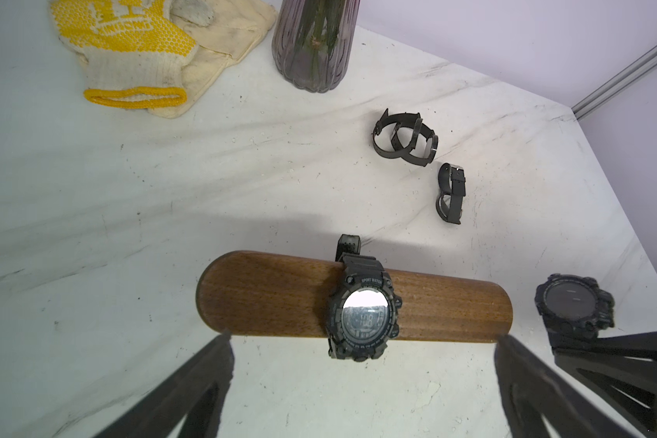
Moving straight along its axis, the tool tip reaches the level of the strapped watch located at [363, 315] after 6.0 centimetres.
The left/right displacement of the stand located at [274, 291] relative to the tool tip is 6.0 centimetres left.
The lateral move that lines the hand up with the strapped watch located at [363, 315] is 0.2 centimetres left.
The approach depth from the fingertips to the stand located at [274, 291] is about 6.5 centimetres.
